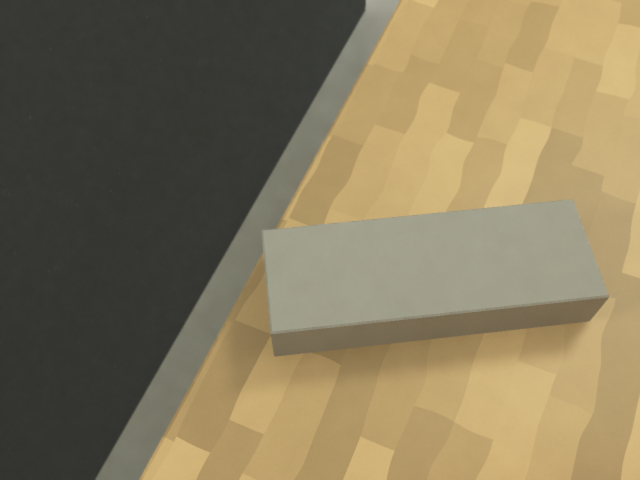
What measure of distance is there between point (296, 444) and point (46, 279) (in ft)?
1.82

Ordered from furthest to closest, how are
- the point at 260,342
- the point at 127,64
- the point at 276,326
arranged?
the point at 127,64, the point at 260,342, the point at 276,326

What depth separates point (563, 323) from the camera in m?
0.36

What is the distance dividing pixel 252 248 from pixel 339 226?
101.0 cm

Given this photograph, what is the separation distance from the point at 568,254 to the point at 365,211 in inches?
4.50

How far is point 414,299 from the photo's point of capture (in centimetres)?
34.0

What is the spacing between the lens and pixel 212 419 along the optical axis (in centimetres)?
34.0

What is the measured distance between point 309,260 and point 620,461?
17.7cm

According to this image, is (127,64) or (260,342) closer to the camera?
(260,342)

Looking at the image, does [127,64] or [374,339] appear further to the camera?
[127,64]

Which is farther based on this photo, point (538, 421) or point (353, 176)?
point (353, 176)

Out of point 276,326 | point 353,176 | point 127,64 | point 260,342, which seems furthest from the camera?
point 127,64

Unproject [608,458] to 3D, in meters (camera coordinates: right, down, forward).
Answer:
(0.138, 0.104, 0.331)

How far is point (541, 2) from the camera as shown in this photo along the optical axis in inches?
19.49

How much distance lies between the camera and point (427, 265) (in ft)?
1.15

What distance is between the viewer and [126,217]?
0.92 metres

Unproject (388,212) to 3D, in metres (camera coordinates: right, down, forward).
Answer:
(0.040, -0.016, 0.402)

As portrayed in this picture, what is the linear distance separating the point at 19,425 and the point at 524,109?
2.351ft

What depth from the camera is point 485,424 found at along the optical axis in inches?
13.34

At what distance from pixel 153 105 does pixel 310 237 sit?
1.953 ft

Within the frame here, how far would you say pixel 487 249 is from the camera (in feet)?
1.16

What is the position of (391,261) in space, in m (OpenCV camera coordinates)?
(0.036, 0.011, 0.350)

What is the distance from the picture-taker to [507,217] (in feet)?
1.20
